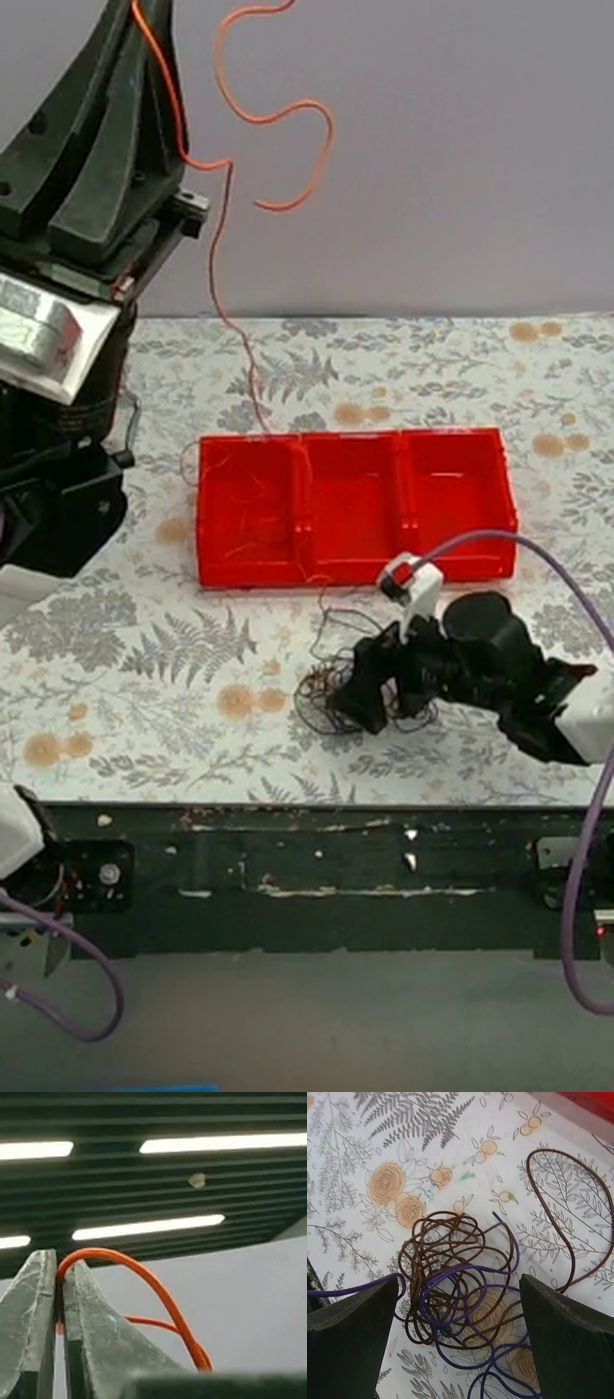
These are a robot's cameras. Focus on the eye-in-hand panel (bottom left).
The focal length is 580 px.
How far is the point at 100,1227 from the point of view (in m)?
3.130

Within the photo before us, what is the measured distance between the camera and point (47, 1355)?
8.2 centimetres

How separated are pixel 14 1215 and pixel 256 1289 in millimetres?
1991

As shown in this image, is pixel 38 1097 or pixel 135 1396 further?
pixel 38 1097

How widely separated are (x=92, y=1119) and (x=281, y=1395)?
236.6 centimetres

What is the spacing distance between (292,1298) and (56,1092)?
57.53 inches

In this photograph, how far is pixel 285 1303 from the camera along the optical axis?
3.007ft

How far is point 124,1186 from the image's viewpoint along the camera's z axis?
2.880m

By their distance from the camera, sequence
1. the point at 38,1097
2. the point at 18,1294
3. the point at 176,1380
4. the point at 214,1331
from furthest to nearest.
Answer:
the point at 38,1097
the point at 214,1331
the point at 18,1294
the point at 176,1380

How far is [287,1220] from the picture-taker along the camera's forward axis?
4059 mm

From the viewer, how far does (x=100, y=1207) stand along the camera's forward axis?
2.966 meters

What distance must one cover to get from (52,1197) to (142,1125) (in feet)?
1.861

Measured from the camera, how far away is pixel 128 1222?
322.0 centimetres

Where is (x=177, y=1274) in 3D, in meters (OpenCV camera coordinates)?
(0.033, 0.041, 0.865)

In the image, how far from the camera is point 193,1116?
260.0 centimetres

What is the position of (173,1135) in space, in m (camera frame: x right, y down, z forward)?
(0.087, -0.510, 2.657)

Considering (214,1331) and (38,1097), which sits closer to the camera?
(214,1331)

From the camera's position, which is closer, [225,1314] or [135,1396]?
[135,1396]

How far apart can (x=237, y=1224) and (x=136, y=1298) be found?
9.958ft

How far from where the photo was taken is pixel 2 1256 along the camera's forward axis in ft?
9.737

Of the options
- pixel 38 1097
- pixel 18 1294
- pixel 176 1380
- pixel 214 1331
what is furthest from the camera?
pixel 38 1097

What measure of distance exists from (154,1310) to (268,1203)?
3040mm

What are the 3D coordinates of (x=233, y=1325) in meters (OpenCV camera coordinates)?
(0.111, 0.112, 0.859)
